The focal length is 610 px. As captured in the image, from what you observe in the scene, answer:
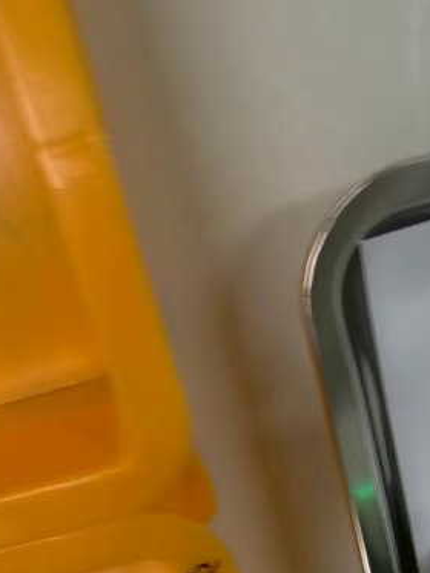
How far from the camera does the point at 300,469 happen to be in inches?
8.96

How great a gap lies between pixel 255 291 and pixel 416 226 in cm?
5.9

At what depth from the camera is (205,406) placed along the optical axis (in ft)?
0.724

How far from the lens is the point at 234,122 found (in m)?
0.203

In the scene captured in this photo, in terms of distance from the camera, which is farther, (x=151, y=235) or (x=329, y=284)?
(x=151, y=235)

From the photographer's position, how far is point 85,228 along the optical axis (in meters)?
0.141

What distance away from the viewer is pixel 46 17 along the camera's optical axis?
133 millimetres

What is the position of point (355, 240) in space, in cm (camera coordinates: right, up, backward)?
(4.2, 1.3, -18.2)

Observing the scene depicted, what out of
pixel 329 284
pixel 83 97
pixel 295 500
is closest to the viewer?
pixel 83 97

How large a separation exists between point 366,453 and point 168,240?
97 millimetres

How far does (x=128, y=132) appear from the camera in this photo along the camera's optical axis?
0.202 meters

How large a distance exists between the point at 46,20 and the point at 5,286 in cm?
10.0

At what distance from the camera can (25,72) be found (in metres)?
0.134

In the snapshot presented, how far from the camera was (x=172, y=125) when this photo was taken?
0.665ft

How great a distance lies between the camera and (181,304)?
0.214 metres

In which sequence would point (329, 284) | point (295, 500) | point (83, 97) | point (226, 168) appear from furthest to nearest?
point (295, 500) → point (226, 168) → point (329, 284) → point (83, 97)

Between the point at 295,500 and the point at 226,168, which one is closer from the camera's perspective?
the point at 226,168

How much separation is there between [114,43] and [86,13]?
12mm

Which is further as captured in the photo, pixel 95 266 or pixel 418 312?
pixel 418 312

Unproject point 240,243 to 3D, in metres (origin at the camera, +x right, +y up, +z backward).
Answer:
(0.009, 0.014, -0.211)

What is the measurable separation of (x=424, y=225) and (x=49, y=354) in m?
0.138

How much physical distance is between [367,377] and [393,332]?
0.73 inches

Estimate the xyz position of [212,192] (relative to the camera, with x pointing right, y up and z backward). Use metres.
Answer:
(-0.001, 0.031, -0.207)
